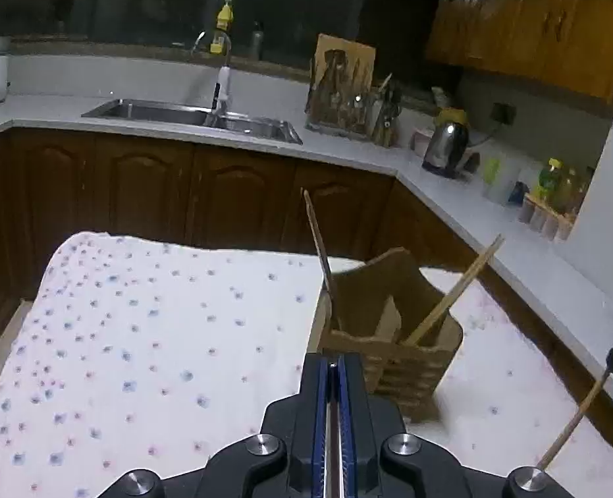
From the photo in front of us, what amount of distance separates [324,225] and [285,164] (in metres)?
0.29

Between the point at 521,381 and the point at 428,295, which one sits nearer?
the point at 428,295

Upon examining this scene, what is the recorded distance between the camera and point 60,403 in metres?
0.35

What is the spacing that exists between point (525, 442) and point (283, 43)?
6.244ft

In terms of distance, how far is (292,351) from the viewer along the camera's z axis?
1.692 feet

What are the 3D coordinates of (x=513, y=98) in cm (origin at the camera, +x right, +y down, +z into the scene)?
(93.9, -70.2, 159.8)

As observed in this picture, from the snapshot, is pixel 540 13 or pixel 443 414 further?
pixel 540 13

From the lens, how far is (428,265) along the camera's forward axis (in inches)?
45.92

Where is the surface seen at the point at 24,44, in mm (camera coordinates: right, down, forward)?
(-1369, -984, 1414)

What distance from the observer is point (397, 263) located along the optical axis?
0.42 meters

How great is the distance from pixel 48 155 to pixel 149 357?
3.706ft

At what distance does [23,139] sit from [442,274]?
139.5cm

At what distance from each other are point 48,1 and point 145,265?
1.88 metres

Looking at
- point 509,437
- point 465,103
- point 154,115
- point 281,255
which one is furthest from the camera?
point 465,103

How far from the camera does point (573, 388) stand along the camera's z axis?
550 mm

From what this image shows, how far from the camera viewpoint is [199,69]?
1.66 metres

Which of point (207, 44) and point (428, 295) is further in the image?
point (207, 44)

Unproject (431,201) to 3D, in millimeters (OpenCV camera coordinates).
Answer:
(376, -146, 1183)

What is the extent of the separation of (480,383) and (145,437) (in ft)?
1.47

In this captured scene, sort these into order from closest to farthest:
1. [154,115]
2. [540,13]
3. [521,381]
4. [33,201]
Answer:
[521,381]
[540,13]
[33,201]
[154,115]

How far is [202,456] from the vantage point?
1.133 ft

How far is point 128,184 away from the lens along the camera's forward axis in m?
1.30

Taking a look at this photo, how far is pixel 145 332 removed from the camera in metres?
0.48
